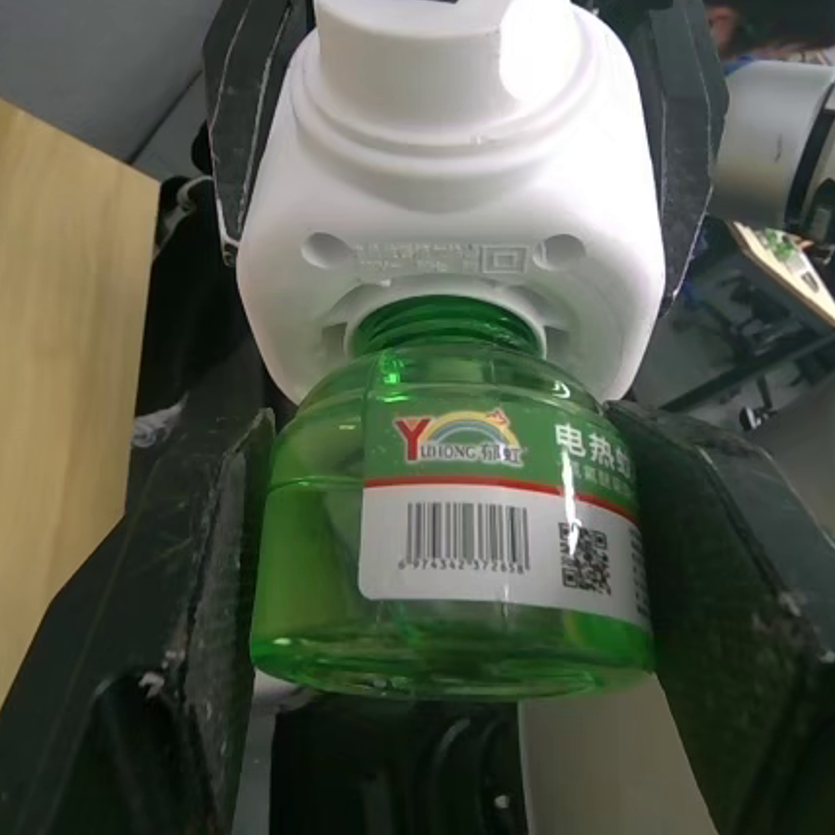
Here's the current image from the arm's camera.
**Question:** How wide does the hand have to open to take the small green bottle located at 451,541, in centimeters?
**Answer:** 3.7 cm

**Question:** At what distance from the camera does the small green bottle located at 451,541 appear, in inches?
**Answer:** 2.7 in

